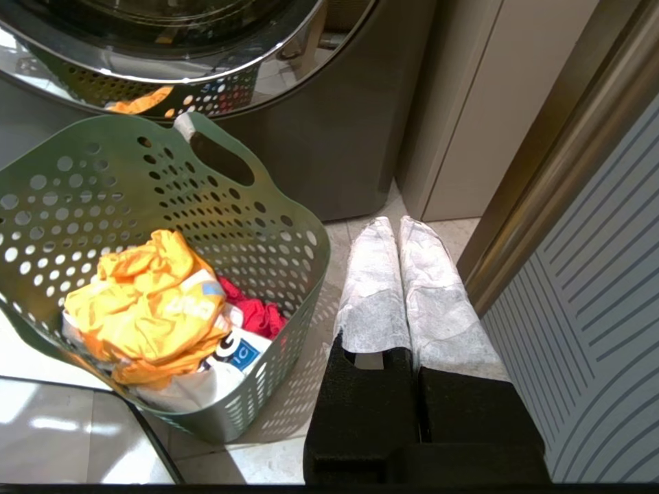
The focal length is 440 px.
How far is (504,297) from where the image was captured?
41.6 cm

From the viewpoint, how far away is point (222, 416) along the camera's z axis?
1.649ft

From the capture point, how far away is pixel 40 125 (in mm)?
611

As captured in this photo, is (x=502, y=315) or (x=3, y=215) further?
(x=3, y=215)

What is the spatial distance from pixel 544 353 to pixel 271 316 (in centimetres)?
41.6

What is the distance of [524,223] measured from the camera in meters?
0.336

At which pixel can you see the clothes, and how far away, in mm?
(152, 309), 650 mm

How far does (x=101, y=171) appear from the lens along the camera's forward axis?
0.640 m

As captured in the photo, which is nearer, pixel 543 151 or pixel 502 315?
pixel 543 151

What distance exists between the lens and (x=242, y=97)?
598mm

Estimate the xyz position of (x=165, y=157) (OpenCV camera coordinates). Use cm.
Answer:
(-22.7, -12.3, 62.8)

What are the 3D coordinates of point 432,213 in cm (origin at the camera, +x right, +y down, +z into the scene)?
(20.8, -6.7, 89.4)

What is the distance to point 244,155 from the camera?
0.516 metres

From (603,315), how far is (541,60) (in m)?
0.470

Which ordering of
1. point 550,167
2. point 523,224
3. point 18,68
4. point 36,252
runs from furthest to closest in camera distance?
point 36,252 → point 18,68 → point 523,224 → point 550,167

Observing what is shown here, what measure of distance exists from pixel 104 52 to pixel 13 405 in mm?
525

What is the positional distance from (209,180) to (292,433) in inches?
15.57

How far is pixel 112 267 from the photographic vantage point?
683mm
